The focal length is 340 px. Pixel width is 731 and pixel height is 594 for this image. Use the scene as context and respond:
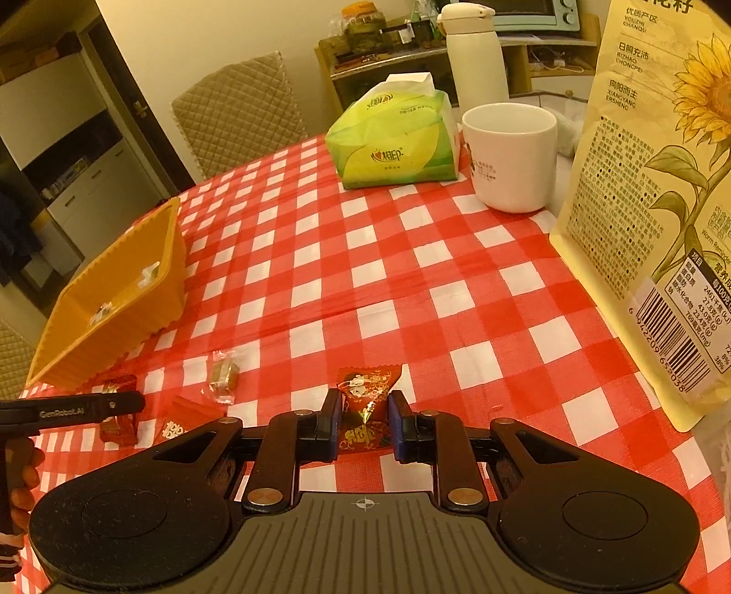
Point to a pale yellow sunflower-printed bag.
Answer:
(653, 183)

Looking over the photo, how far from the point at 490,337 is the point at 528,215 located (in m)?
0.13

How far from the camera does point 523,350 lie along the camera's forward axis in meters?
0.20

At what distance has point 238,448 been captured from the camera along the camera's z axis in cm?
8.4

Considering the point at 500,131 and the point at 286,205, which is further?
the point at 286,205

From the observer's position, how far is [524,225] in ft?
0.85

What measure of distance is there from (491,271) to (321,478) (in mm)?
186

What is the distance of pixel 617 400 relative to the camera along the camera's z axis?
0.506 ft

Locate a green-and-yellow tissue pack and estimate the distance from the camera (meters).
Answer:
(398, 142), 0.309 meters

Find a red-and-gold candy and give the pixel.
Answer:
(367,411)

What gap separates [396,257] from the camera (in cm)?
28.2

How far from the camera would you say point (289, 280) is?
1.007 ft

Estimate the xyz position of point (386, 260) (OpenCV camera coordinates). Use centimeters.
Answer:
(1.8, -4.7, 28.3)

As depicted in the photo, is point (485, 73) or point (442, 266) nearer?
point (442, 266)

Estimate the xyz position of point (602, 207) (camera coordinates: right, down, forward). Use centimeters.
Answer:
(15.5, -7.1, 17.5)

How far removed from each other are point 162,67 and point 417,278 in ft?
4.66

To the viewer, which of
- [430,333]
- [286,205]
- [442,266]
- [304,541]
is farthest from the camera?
[286,205]

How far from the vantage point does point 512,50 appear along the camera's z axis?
2.352ft

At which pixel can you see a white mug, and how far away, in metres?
[512, 156], 0.227 metres

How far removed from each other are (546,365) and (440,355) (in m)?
0.07

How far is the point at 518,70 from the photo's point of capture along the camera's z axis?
76.1cm
